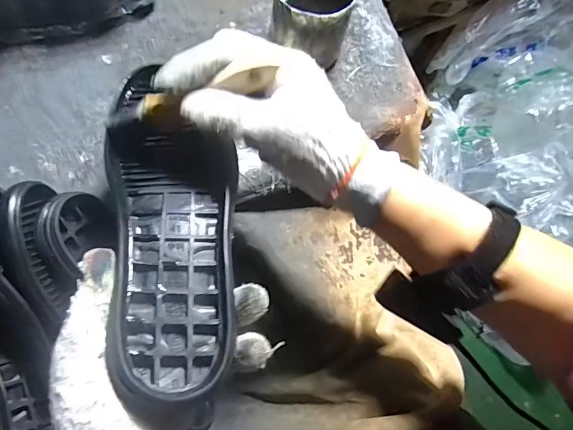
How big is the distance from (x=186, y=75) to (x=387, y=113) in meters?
0.297

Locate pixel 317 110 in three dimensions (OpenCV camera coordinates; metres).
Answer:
(0.020, -0.071, 0.301)

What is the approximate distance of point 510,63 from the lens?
0.996 meters

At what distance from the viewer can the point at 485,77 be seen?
104.2cm

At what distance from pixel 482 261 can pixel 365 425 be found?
190mm

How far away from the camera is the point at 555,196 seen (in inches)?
34.33

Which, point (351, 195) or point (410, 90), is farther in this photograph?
point (410, 90)

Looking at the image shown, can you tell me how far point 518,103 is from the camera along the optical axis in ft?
3.150

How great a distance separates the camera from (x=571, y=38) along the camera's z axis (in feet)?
3.570

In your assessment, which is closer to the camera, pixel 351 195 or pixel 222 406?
pixel 351 195

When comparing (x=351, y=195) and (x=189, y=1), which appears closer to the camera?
(x=351, y=195)

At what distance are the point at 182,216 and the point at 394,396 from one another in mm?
285

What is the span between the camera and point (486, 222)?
1.014ft

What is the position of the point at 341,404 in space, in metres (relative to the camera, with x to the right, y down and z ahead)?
(0.055, 0.194, 0.434)

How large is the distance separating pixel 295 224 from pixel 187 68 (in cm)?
28.2

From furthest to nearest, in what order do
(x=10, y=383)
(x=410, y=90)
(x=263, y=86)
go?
(x=410, y=90) → (x=10, y=383) → (x=263, y=86)

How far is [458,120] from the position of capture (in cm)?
111.5

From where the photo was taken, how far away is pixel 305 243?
0.532 meters

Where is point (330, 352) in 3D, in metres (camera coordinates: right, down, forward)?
(0.045, 0.144, 0.446)

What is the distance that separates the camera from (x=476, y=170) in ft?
3.148

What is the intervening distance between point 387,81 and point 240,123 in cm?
31.8

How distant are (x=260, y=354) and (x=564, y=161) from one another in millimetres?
909

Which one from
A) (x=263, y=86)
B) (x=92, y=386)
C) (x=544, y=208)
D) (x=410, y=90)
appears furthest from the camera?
(x=544, y=208)
